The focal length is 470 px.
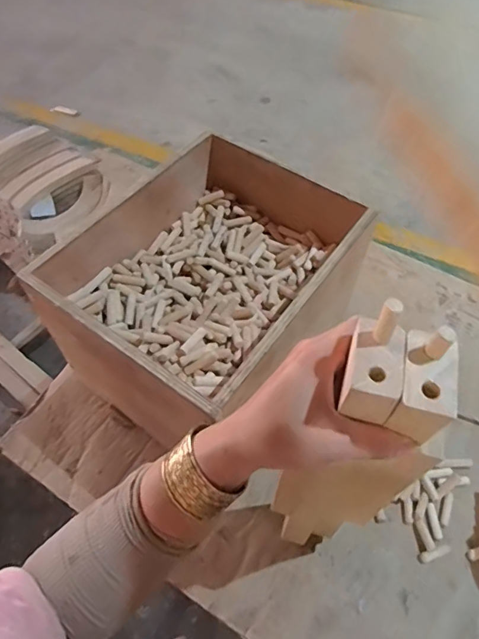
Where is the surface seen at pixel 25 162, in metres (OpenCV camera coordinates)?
(-0.735, -0.544, 1.615)

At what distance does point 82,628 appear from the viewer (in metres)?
0.351

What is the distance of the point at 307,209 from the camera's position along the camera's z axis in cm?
62.2

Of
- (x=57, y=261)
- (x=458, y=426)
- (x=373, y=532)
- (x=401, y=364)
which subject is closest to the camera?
(x=401, y=364)

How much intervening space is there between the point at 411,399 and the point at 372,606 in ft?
1.344

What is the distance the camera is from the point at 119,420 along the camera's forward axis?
67.6cm

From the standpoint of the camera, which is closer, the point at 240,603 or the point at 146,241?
the point at 240,603

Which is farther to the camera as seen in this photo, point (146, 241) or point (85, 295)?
point (146, 241)

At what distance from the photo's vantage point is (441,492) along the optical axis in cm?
60.3

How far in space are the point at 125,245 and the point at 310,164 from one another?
2.412m

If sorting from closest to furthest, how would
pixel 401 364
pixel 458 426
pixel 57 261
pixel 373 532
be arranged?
pixel 401 364
pixel 57 261
pixel 373 532
pixel 458 426

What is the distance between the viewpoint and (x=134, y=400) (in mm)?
580

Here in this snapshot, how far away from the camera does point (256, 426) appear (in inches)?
11.68

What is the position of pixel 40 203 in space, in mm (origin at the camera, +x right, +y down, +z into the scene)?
(-667, -393, 1580)

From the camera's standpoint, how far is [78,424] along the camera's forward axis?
2.213ft

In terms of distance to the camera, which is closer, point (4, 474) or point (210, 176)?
point (210, 176)

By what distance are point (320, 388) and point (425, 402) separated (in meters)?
0.062

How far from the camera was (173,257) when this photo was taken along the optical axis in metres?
0.650

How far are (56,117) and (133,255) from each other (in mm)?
2284

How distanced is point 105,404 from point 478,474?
1.665ft

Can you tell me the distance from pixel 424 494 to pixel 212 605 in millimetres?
282

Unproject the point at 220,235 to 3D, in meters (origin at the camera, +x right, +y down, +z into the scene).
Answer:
(-0.026, -0.120, 0.667)

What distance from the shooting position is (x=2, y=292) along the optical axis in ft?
6.146
